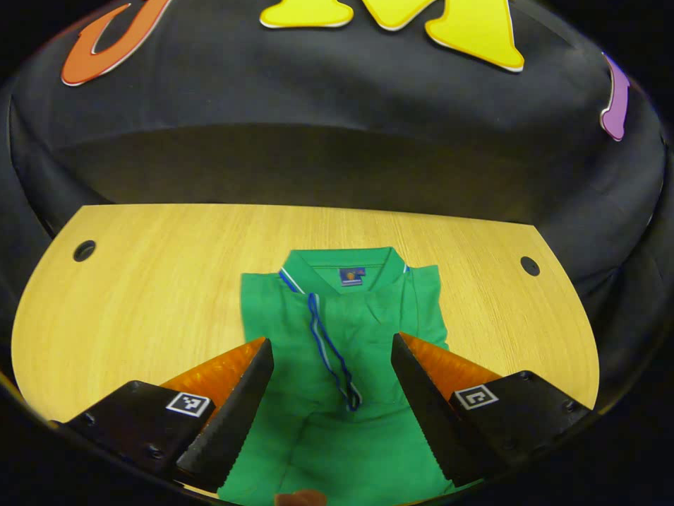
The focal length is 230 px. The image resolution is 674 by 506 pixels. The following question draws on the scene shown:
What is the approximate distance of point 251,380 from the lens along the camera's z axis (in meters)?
0.097

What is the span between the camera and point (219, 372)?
0.091m

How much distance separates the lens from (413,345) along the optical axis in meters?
0.127

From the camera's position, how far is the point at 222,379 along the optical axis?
86 millimetres

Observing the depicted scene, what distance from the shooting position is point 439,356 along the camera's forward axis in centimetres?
10.8

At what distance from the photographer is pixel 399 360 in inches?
5.16

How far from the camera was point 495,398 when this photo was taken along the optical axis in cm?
5.3

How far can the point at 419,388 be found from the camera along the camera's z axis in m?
0.091

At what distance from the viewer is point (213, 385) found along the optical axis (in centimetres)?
7.8
